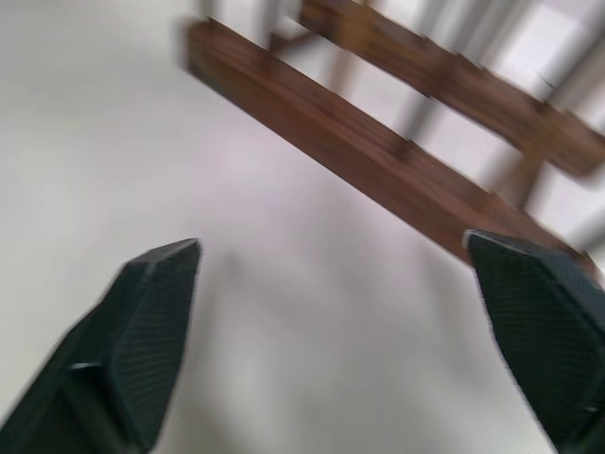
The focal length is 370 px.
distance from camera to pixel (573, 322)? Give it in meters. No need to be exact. 0.06 meters
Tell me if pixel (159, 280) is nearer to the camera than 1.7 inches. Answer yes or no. no
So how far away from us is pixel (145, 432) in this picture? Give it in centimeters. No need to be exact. 7 centimeters
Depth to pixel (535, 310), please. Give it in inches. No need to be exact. 3 inches
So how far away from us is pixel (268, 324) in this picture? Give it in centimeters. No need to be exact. 12 centimeters
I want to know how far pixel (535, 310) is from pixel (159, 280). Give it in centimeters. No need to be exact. 7 centimeters
